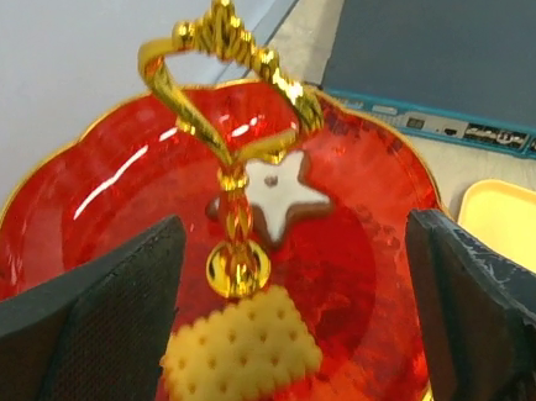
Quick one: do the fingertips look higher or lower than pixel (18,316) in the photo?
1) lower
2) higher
2)
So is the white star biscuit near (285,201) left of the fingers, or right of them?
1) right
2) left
2)
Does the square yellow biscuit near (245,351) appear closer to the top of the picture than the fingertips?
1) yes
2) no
2)
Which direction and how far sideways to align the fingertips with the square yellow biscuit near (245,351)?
Left: 20 millimetres
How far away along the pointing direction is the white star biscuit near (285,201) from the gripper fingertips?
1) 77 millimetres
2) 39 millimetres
2)
